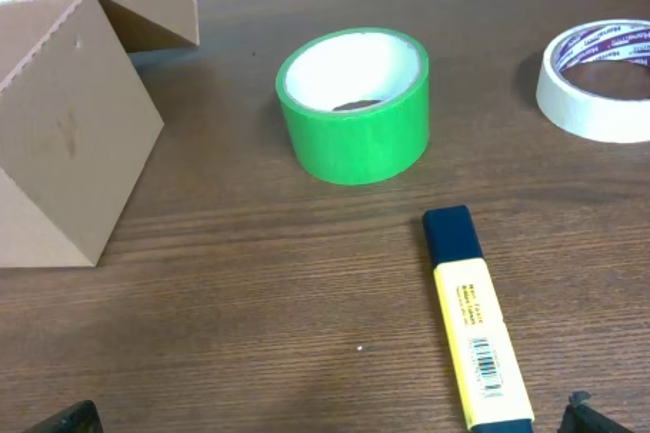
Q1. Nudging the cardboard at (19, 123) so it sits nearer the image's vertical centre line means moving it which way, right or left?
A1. right

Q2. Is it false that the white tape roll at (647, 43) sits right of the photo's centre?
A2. no

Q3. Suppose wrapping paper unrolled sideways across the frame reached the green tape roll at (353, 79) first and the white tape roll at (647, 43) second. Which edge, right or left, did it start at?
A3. left

